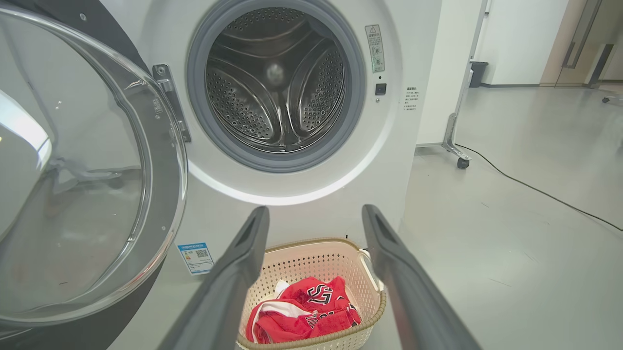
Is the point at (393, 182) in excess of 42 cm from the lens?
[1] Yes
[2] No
[1] Yes
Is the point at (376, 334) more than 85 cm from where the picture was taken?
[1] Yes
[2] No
[2] No
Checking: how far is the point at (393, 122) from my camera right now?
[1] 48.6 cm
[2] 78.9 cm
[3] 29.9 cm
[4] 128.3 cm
[1] 48.6 cm
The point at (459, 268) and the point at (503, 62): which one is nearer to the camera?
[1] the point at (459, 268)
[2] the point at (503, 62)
[1] the point at (459, 268)
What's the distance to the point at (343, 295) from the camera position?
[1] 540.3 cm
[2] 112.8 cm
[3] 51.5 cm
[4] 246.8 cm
[3] 51.5 cm
